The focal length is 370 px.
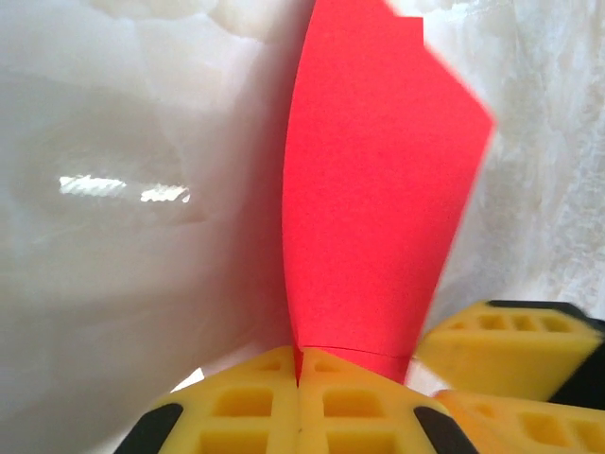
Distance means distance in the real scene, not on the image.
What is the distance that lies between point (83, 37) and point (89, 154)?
0.021 m

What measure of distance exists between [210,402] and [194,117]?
0.058 meters

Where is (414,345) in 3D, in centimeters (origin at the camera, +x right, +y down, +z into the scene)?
(4.7, 4.6, 14.8)

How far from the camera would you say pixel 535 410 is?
0.306 ft

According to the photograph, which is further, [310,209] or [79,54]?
[310,209]

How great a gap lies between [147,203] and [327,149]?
5.5cm

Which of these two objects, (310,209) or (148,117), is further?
(310,209)

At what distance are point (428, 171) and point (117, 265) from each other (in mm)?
109

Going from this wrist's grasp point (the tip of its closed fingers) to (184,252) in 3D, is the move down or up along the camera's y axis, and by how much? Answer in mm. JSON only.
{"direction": "up", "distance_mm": 29}

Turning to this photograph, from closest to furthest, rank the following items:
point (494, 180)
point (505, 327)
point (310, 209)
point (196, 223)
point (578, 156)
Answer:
1. point (196, 223)
2. point (310, 209)
3. point (505, 327)
4. point (494, 180)
5. point (578, 156)

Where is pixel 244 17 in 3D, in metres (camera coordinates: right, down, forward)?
(-0.012, -0.049, 0.085)

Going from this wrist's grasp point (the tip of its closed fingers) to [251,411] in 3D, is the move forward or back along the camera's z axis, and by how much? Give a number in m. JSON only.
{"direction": "back", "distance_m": 0.022}

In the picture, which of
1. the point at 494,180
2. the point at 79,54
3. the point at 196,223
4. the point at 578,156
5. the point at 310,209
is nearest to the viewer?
the point at 79,54

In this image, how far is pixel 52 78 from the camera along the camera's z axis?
64 mm

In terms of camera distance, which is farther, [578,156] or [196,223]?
[578,156]

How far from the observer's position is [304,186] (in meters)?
0.109

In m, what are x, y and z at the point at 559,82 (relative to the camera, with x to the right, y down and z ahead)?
(0.159, -0.089, 0.223)

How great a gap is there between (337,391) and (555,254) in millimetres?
286

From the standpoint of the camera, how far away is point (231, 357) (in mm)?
101

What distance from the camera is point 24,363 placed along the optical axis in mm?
70

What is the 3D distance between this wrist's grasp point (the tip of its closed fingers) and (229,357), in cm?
2.0

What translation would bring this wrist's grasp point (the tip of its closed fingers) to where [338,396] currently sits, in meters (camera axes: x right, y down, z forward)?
(0.007, -0.003, -0.023)

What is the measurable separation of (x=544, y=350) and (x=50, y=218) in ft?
0.495

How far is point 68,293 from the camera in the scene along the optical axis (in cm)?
7.2

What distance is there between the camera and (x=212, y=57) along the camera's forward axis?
8.2 cm

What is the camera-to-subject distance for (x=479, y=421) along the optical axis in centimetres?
8.8

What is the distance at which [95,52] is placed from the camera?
6.8cm
